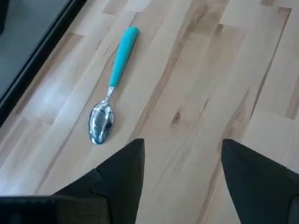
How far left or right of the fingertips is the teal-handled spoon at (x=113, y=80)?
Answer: 8.3 cm left
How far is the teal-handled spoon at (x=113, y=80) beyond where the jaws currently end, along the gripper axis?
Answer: 23.8 cm
